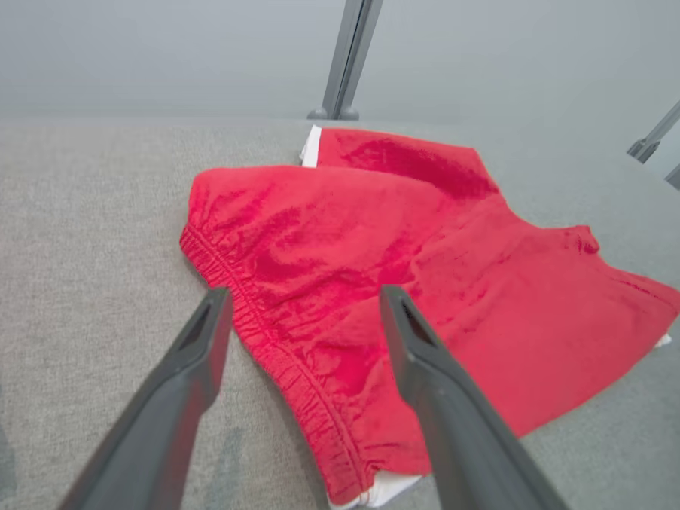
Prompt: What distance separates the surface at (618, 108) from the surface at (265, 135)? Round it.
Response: approx. 41 inches

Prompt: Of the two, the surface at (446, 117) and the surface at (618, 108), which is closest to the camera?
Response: the surface at (446, 117)

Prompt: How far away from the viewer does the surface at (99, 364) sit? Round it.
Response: approx. 7 inches

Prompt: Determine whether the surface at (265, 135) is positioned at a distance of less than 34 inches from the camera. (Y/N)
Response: Y

